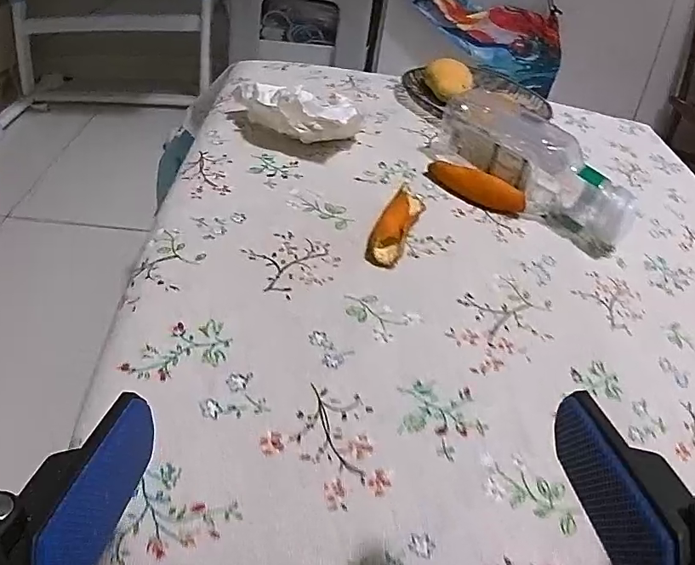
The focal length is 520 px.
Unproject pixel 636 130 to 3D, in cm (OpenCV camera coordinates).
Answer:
(33.8, -17.3, 52.7)

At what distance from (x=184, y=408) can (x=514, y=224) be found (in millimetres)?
250

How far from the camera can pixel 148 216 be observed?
995 millimetres

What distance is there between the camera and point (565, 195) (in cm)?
33.7

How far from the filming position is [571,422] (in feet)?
0.345

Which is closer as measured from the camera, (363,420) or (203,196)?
(363,420)

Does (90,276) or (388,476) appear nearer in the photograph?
(388,476)

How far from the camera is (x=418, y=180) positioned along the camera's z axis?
1.223ft

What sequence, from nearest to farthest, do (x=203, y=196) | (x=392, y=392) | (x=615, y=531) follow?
(x=615, y=531) → (x=392, y=392) → (x=203, y=196)

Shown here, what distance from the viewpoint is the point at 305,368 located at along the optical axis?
23.3 cm

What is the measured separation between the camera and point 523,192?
351 millimetres

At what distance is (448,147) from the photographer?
418mm

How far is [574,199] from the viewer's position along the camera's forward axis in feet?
1.097

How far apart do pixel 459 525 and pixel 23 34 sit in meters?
1.583

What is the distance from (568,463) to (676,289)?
0.283 metres

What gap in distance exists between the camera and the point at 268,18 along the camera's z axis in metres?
1.182

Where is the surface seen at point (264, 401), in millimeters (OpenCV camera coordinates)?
(-35, 50, 216)

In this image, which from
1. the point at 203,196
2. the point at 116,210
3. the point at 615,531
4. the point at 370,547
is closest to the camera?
the point at 615,531

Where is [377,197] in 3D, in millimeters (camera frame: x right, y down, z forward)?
(20, -57, 350)

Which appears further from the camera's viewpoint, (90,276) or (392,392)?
(90,276)

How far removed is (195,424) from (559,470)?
15.4cm

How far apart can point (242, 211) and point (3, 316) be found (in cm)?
67.6

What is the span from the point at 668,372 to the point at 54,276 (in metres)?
0.912
